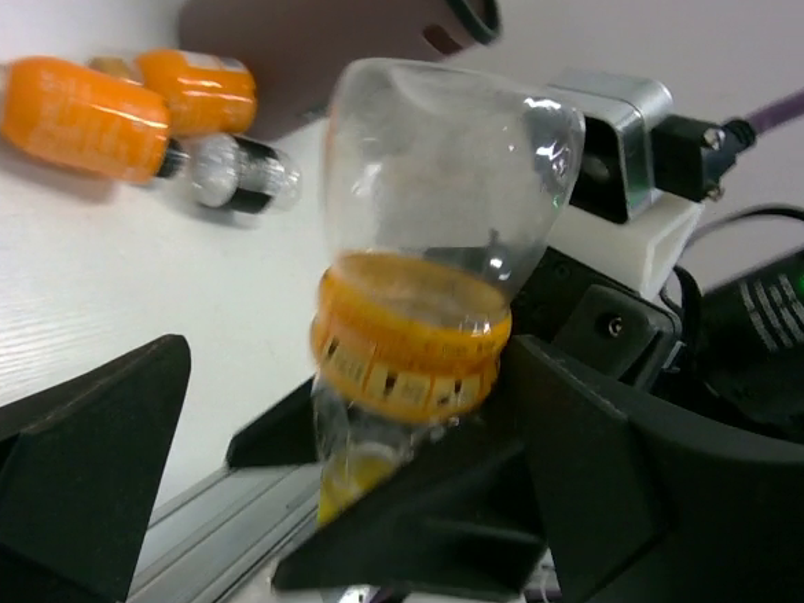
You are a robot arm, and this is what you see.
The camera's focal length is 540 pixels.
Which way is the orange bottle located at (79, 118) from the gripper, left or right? left
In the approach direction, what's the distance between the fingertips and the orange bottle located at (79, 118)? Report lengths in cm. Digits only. 18.8
